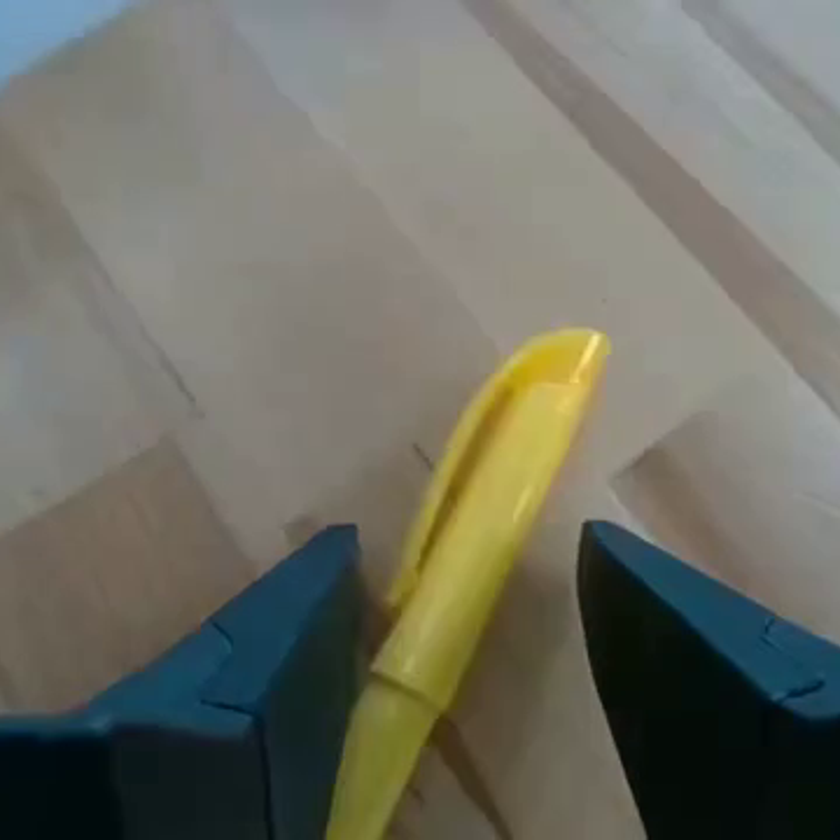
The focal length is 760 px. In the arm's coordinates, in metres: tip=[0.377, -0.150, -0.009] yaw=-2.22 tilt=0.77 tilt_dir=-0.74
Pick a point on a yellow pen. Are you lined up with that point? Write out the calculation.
Yellow pen: at (470, 535)
Where the gripper would land if it went straight down: (466, 551)
Offset right in the picture ≈ 0.000 m
Offset up in the picture ≈ 0.002 m
Picture right, in the arm's axes = (cos(yaw), sin(yaw)) = (cos(-2.22), sin(-2.22)) = (-0.605, -0.797)
Picture up, in the arm's axes = (-sin(yaw), cos(yaw)) = (0.797, -0.605)
Move = offset right × picture right + offset up × picture up = 0.000 × (-0.605, -0.797) + 0.002 × (0.797, -0.605) = (0.002, -0.001) m
Goal = tip + move = (0.377, -0.150) + (0.002, -0.001) = (0.379, -0.151) m
Length of the move = √(0.002² + (-0.001)²) = 0.002 m
Lined up (within 0.02 m)? 0.002 < 0.02, so yes
